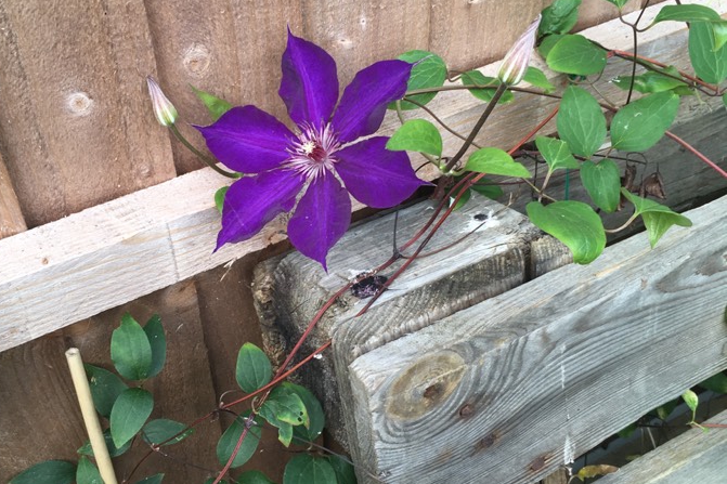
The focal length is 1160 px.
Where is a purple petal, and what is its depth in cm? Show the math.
Pixel: (308, 82)
Opposite edges: (300, 38), (316, 128)
Apparent size = √((316 - 300)² + (128 - 38)²) = 91 px
True size ≈ 4.6 cm
Distance = focal length · true size / apparent size = 1160 · 4.6 / 91 = 58.6 cm
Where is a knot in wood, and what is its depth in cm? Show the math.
Pixel: (424, 386)
Opposite edges: (388, 416), (459, 356)
Apparent size = √((459 - 388)² + (416 - 356)²) = 93 px
True size ≈ 4.6 cm
Distance = focal length · true size / apparent size = 1160 · 4.6 / 93 = 57.4 cm
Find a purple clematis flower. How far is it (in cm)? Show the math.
Pixel: (312, 153)
Opposite edges: (217, 248), (399, 62)
Apparent size = √((399 - 217)² + (248 - 62)²) = 260 px
True size ≈ 13.2 cm
Distance = focal length · true size / apparent size = 1160 · 13.2 / 260 = 58.9 cm
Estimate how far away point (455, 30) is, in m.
0.664
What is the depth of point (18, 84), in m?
0.549
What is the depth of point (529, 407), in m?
0.627
